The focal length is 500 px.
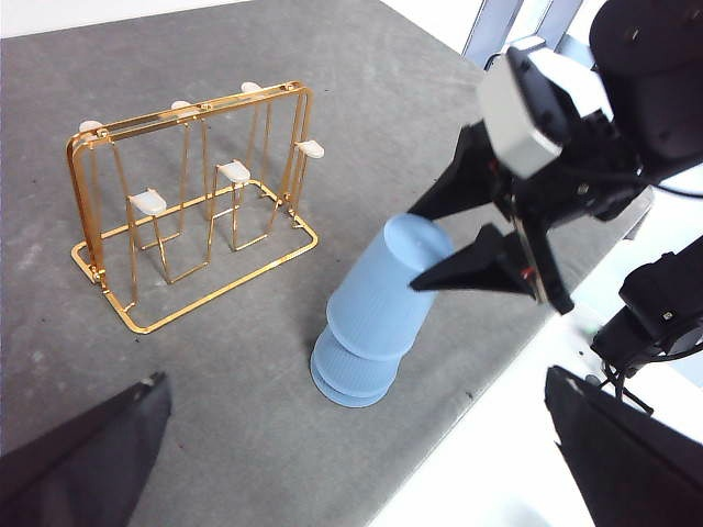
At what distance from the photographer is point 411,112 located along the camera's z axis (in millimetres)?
862

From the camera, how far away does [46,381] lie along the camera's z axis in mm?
422

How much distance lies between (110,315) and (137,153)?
247 millimetres

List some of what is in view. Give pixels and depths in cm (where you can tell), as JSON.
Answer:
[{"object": "gold wire cup holder", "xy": [186, 209]}, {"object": "top cup", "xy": [383, 292], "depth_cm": 36.4}]

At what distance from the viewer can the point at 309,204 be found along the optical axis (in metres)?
0.65

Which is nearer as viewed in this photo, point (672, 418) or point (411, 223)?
point (411, 223)

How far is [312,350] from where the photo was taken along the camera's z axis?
1.655ft

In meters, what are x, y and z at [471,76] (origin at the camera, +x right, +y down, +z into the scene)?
(0.226, -0.380, 1.011)

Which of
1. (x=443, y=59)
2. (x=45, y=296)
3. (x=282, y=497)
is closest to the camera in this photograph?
(x=282, y=497)

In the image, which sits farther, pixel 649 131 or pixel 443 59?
pixel 443 59

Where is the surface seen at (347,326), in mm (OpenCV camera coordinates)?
(-10, 51, 404)

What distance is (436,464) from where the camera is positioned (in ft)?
1.52

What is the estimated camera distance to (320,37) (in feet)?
3.13

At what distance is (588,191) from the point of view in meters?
0.28

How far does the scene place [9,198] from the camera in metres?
0.54

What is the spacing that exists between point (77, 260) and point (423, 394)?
373 mm

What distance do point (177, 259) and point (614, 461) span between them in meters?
0.51

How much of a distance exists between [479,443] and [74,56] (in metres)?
0.75
